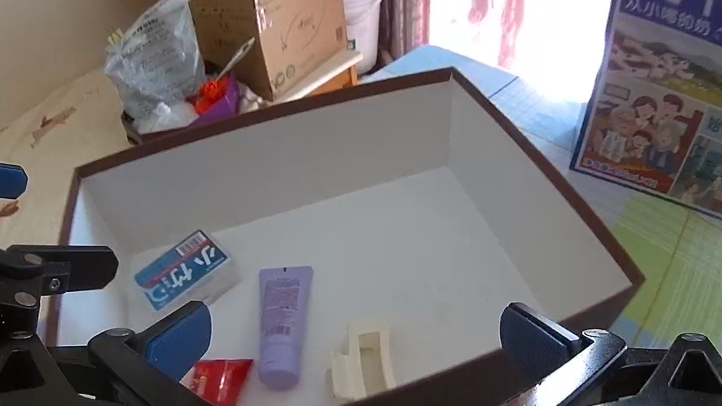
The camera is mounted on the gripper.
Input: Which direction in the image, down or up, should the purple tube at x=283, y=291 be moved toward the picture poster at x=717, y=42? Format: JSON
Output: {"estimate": "up"}
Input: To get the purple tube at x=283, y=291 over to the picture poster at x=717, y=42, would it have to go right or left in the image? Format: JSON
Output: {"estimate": "right"}
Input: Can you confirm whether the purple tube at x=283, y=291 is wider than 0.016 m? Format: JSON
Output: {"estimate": true}
